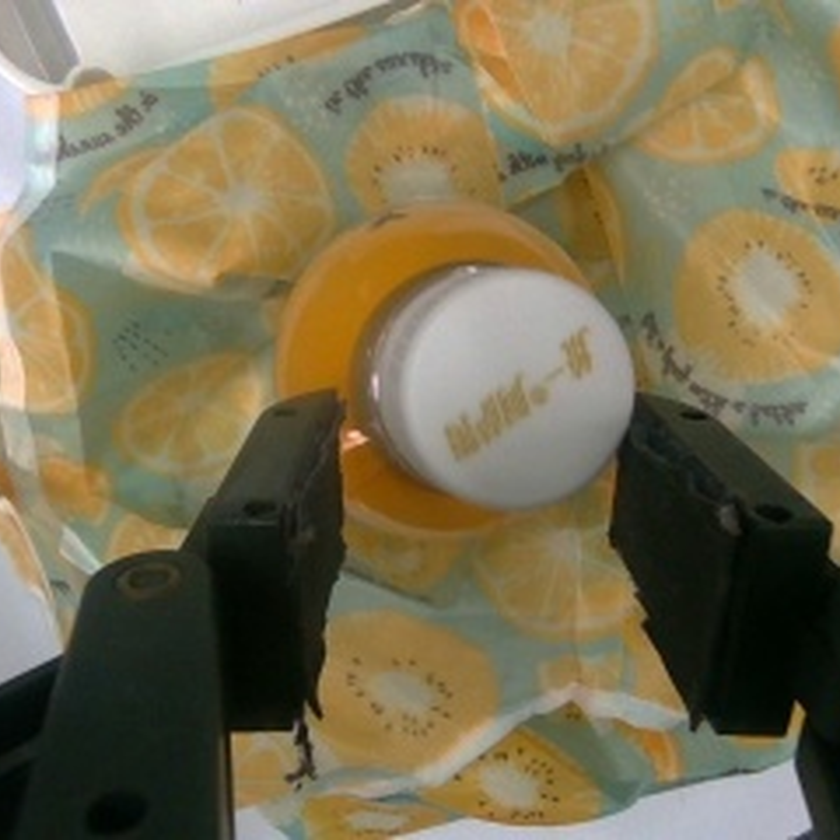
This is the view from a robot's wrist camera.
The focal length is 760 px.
<question>How far does the fruit-print bag at [747, 148] sit from the white cap at [502, 365] in cm? Reply in plain English.</question>
<answer>The white cap at [502, 365] and the fruit-print bag at [747, 148] sit about 16.1 centimeters from each other.</answer>
<question>the white cap, width
Use cm. Reply in plain English.</question>
<answer>From the image, the width of the white cap is estimated at 2.7 centimeters.</answer>
